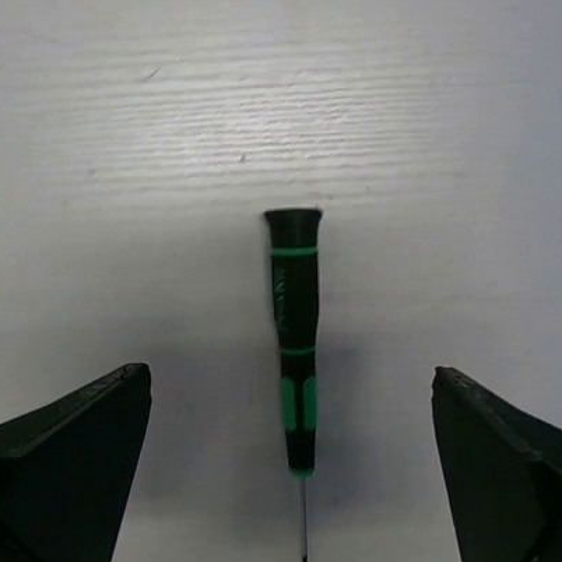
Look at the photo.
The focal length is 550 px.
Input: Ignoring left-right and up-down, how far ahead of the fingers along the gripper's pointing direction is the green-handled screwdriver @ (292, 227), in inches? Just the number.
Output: 2.2
